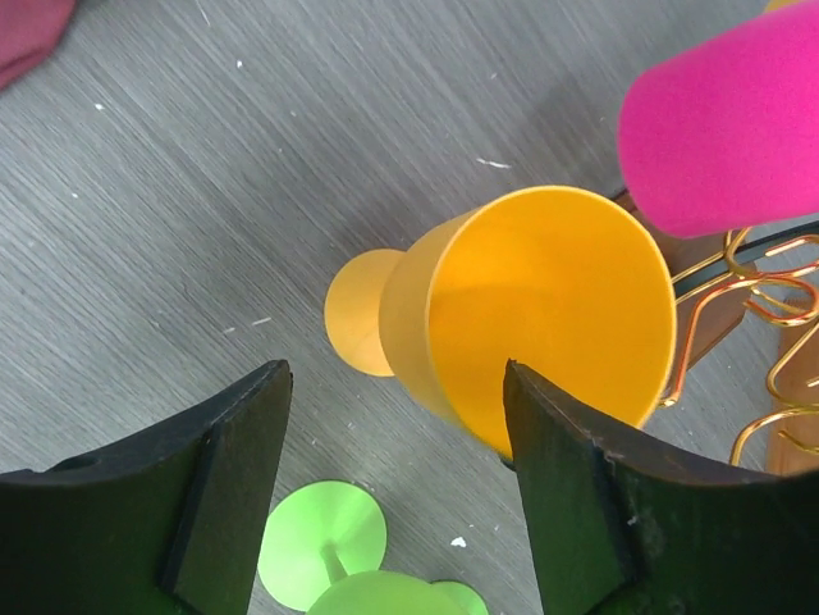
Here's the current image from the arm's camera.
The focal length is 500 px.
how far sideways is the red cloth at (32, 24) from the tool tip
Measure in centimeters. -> left 16.3 cm
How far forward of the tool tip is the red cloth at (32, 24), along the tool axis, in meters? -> 0.158 m
